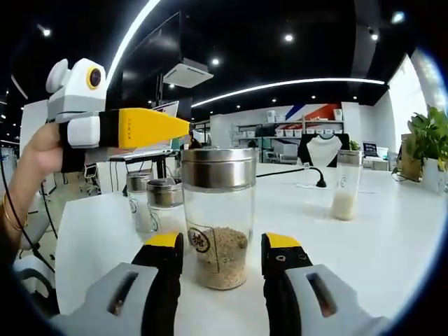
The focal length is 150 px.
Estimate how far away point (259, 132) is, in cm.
398.6
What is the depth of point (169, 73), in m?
2.570
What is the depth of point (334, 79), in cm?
222.5
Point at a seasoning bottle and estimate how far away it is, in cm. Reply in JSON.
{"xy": [218, 213], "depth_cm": 8.9}
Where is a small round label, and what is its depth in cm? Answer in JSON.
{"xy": [199, 240], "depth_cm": 9.4}
